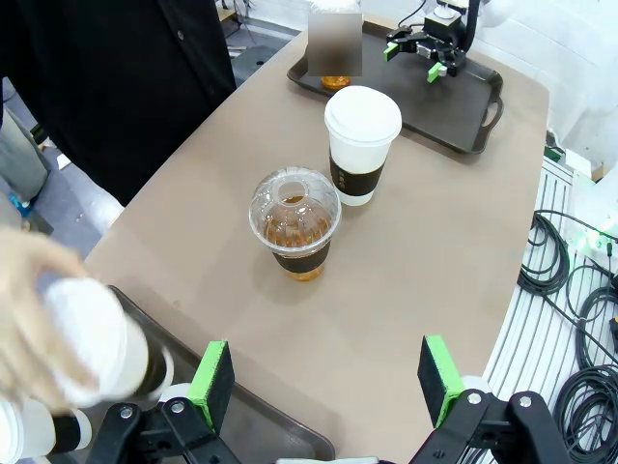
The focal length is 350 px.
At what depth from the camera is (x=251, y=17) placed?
2.045 meters

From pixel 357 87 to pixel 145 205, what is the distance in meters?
0.376

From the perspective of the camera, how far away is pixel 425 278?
46.4cm

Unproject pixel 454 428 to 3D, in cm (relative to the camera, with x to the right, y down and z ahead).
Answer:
(4.0, 5.3, 8.0)

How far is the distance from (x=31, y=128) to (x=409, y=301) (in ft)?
7.824

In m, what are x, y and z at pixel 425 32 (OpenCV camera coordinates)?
(0.221, -0.387, 0.559)

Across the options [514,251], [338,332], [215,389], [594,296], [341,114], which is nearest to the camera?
[215,389]

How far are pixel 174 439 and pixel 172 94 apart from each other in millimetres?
585

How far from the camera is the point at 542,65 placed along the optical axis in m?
1.121

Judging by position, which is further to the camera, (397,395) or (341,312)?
(341,312)

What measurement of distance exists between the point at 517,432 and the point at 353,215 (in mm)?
439

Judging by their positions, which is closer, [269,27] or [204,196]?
[204,196]

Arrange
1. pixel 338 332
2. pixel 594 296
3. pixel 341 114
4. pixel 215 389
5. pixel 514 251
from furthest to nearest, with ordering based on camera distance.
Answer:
1. pixel 594 296
2. pixel 514 251
3. pixel 338 332
4. pixel 341 114
5. pixel 215 389

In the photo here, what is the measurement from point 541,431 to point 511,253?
0.473 metres

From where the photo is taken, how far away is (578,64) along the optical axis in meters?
0.984

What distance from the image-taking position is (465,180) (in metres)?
0.534

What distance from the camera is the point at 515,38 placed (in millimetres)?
1111

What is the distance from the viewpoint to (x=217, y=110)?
61.7 centimetres

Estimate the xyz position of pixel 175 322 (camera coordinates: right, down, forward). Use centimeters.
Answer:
(-18.2, 11.6, 44.5)

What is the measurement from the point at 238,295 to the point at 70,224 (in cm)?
148.7

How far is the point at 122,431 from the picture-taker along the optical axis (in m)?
0.078

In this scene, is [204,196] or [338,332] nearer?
[338,332]

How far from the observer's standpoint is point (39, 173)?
4.836ft
